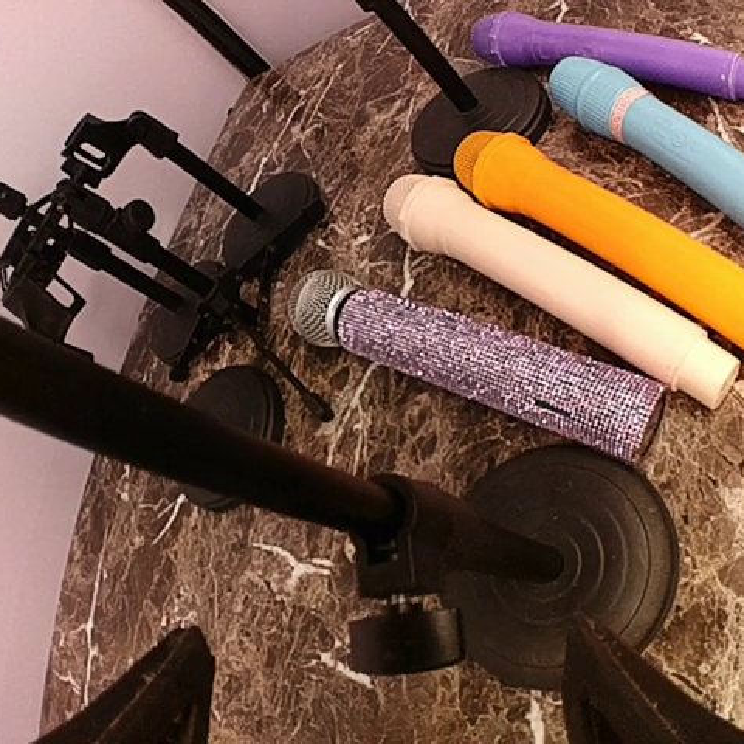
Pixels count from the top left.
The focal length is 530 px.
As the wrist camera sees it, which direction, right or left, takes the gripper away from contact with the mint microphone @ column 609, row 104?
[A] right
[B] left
[B] left
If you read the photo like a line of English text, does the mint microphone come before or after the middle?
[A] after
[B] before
[A] after
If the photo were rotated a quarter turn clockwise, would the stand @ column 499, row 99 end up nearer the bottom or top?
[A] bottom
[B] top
[A] bottom
